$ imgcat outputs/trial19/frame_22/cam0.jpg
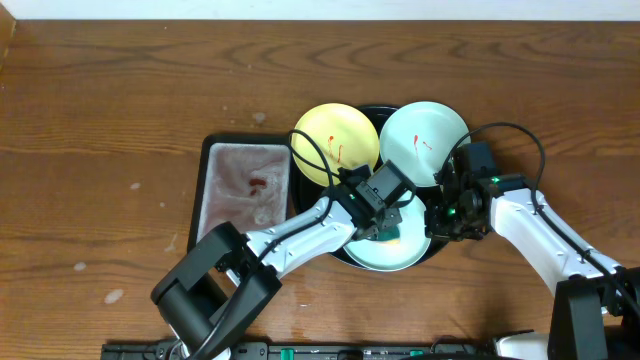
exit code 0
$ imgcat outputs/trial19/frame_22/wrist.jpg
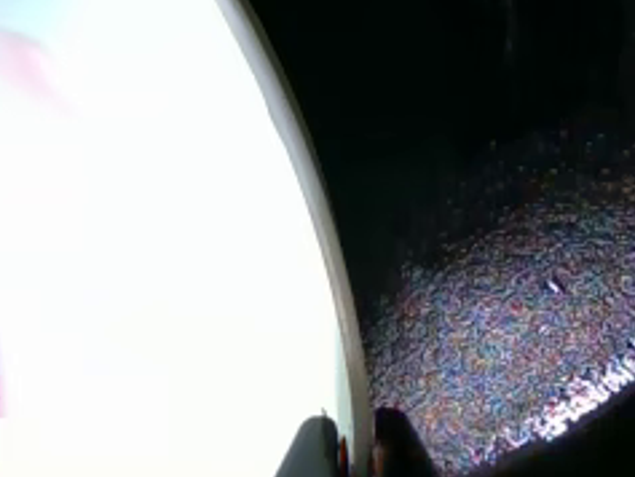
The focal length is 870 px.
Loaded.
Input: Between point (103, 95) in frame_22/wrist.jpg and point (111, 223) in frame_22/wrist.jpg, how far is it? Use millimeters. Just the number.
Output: 18
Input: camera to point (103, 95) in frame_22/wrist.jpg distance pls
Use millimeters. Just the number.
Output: 107
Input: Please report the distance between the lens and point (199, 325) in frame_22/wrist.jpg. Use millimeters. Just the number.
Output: 116
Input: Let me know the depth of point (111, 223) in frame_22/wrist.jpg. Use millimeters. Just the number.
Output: 115
